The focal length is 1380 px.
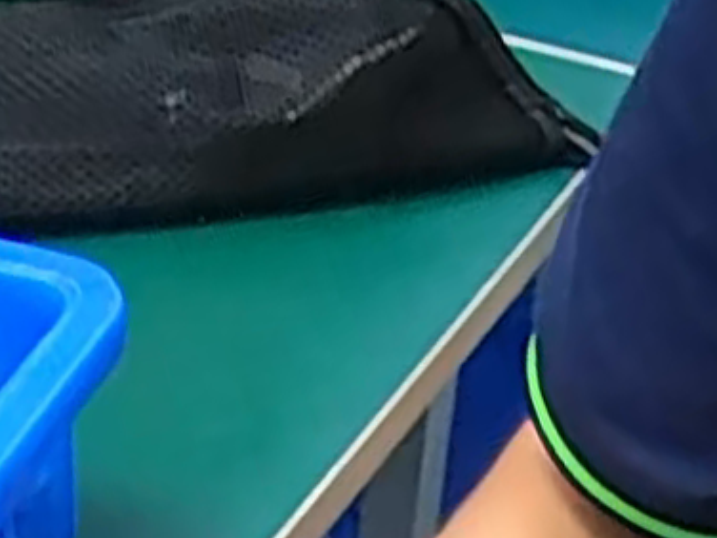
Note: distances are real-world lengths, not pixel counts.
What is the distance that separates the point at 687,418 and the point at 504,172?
18.5cm

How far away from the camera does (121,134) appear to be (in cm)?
45.3

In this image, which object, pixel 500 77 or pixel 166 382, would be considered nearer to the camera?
pixel 166 382

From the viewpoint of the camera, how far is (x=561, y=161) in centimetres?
49.5

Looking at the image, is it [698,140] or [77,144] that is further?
[77,144]

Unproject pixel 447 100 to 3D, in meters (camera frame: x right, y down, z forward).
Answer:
(0.030, -0.059, 0.485)

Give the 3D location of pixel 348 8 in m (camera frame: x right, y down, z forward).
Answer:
(-0.004, -0.088, 0.471)

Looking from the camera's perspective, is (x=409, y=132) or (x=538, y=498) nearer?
(x=538, y=498)

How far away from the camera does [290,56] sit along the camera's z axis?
0.47 meters

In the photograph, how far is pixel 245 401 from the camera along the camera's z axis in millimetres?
393

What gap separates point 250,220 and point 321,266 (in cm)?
3.2

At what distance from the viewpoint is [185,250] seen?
45.1 cm

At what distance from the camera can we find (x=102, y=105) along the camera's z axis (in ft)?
1.49

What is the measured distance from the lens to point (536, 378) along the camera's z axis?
0.38 metres

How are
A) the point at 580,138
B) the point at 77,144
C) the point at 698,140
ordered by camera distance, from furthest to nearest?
the point at 580,138, the point at 77,144, the point at 698,140

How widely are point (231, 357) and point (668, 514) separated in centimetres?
13.6

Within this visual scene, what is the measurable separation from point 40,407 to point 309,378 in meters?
0.14

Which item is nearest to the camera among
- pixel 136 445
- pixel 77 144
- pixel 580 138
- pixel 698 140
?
pixel 698 140

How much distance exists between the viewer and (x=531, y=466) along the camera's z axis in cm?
39.1

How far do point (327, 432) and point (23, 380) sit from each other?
122mm

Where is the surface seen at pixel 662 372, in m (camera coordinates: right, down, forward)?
(0.068, 0.024, 0.319)

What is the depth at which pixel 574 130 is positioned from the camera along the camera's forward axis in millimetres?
497

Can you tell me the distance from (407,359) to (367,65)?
0.385 ft
